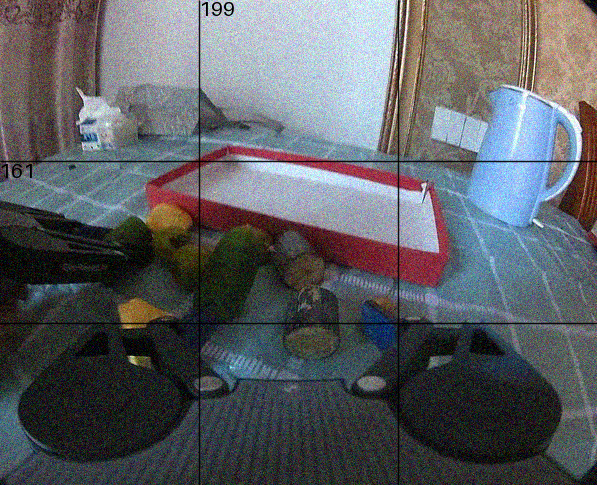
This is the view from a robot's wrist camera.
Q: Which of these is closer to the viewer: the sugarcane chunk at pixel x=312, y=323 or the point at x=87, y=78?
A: the sugarcane chunk at pixel x=312, y=323
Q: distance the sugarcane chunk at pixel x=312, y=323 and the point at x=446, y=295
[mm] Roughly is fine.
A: 144 mm
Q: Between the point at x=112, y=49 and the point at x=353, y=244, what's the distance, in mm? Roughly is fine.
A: 1353 mm
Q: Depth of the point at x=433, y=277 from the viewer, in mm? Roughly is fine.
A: 213 mm
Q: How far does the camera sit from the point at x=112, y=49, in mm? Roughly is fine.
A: 847 mm
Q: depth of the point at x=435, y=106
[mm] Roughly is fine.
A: 587 mm
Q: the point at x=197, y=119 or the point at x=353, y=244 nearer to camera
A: the point at x=353, y=244
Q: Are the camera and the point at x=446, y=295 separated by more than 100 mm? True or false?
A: true
